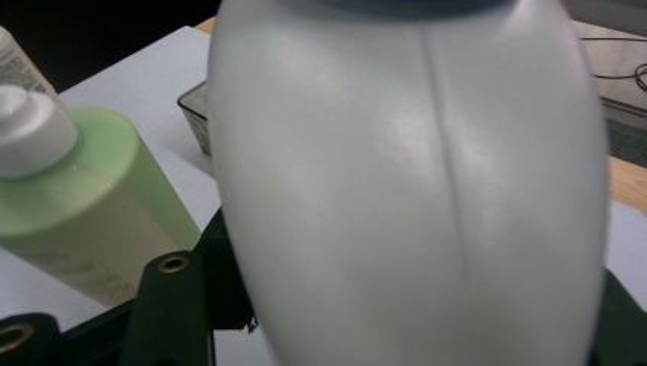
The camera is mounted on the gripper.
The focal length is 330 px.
The distance from the camera to the spot at x=170, y=217 is 7.8 inches.
The distance from the camera to the spot at x=142, y=218 is 6.8 inches.
The distance from the camera to the spot at x=637, y=115 is 52.4 inches.
The distance from the camera to the spot at x=57, y=349 is 2.5 inches.
